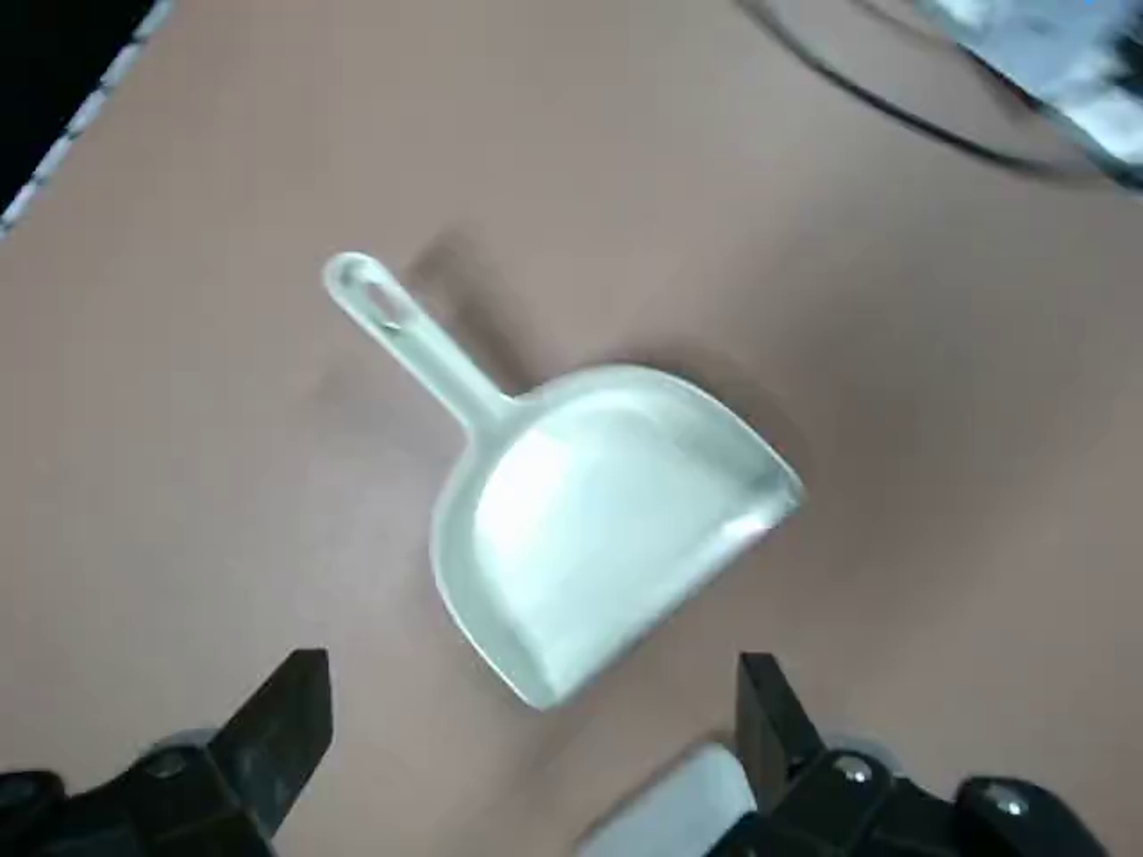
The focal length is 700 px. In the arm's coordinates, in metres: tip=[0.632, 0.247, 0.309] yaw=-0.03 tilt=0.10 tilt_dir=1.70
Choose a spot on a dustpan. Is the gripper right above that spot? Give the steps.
Dustpan: at (592, 520)
Going straight down, the gripper lands at: (577, 500)
Offset right in the picture ≈ 0.009 m
Offset up in the picture ≈ -0.014 m
Picture right, in the arm's axes = (cos(yaw), sin(yaw)) = (cos(-0.03), sin(-0.03)) = (1.000, -0.030)
Picture up, in the arm's axes = (-sin(yaw), cos(yaw)) = (0.030, 1.000)
Move = offset right * picture right + offset up * picture up = 0.009 * (1.000, -0.030) + (-0.014) * (0.030, 1.000) = (0.009, -0.014) m
Target = tip + move = (0.632, 0.247) + (0.009, -0.014) = (0.641, 0.233) m
Distance to move = sqrt(0.009^2 + (-0.014)^2) = 0.017 m
Lined up (within 0.02 m)? 0.017 < 0.02, so yes
